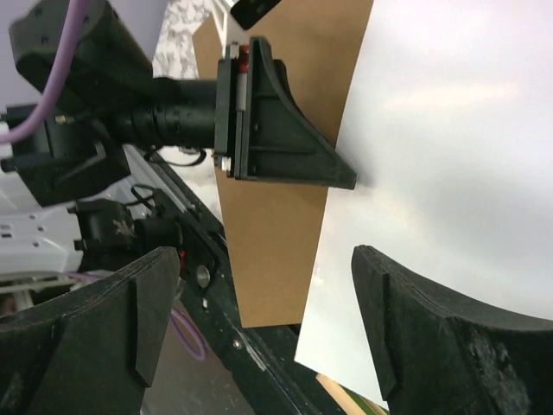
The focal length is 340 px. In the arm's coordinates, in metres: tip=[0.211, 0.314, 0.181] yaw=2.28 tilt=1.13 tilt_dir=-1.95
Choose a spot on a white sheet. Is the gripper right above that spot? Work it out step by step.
White sheet: pixel (446, 137)
Going straight down, the gripper lands at: (414, 241)
Error right in the image: about 0.027 m
Error up in the image: about 0.076 m
Image right, in the arm's axes = (cos(yaw), sin(yaw)) = (cos(2.28), sin(2.28)) = (-0.651, 0.759)
Image up, in the arm's axes = (-sin(yaw), cos(yaw)) = (-0.759, -0.651)
Move = error right * image right + error up * image up = 0.027 * (-0.651, 0.759) + 0.076 * (-0.759, -0.651) = (-0.075, -0.029) m
New position = tip + move = (0.211, 0.314) + (-0.075, -0.029) = (0.136, 0.285) m
Distance to move = sqrt((-0.075)^2 + (-0.029)^2) = 0.080 m
Lined up (within 0.02 m)? 0.080 >= 0.02, so no
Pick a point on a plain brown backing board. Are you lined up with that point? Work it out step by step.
Plain brown backing board: pixel (271, 220)
Going straight down, the gripper lands at: (414, 241)
Error right in the image: about -0.158 m
Error up in the image: about 0.021 m
Image right, in the arm's axes = (cos(yaw), sin(yaw)) = (cos(2.28), sin(2.28)) = (-0.651, 0.759)
Image up, in the arm's axes = (-sin(yaw), cos(yaw)) = (-0.759, -0.651)
Move = error right * image right + error up * image up = -0.158 * (-0.651, 0.759) + 0.021 * (-0.759, -0.651) = (0.087, -0.134) m
New position = tip + move = (0.211, 0.314) + (0.087, -0.134) = (0.298, 0.180) m
Distance to move = sqrt(0.087^2 + (-0.134)^2) = 0.160 m
Lined up (within 0.02 m)? 0.160 >= 0.02, so no
